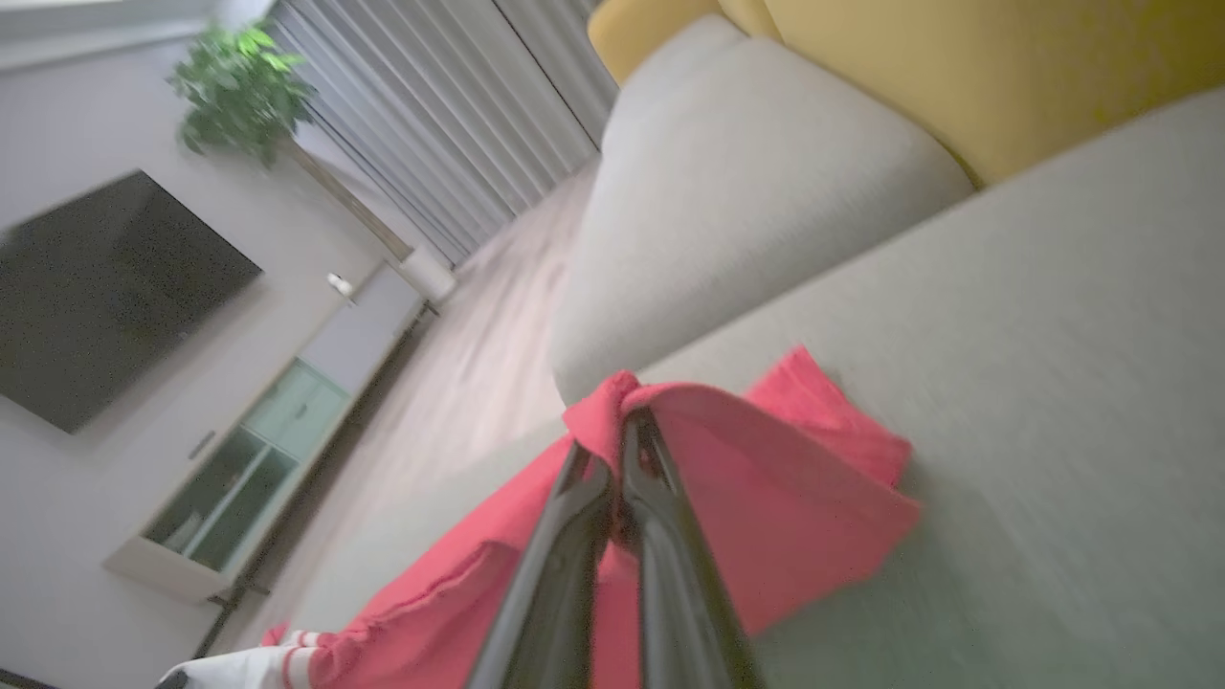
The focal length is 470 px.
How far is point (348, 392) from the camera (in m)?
2.428
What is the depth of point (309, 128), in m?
3.378
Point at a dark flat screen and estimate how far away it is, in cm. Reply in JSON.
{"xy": [96, 297], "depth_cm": 189.9}
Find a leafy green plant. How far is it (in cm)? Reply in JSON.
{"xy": [239, 85], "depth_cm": 256.7}
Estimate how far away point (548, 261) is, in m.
2.390
